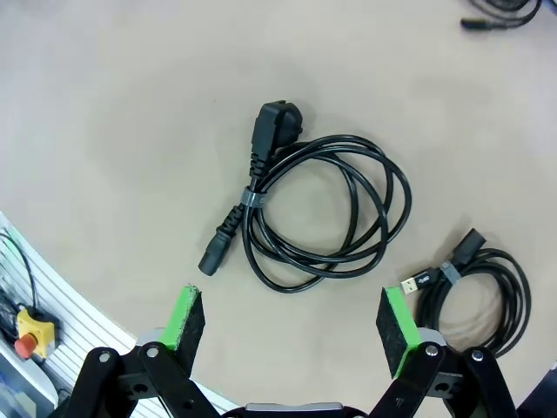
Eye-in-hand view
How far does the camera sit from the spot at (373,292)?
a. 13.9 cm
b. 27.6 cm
b
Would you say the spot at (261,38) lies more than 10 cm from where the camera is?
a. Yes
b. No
a
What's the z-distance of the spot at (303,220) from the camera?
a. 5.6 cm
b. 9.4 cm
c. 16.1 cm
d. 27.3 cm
d
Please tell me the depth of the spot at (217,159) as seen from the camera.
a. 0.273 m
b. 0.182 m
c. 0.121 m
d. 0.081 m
a
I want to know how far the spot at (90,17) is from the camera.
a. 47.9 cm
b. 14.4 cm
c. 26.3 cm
c
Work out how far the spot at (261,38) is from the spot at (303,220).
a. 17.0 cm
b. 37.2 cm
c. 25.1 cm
a
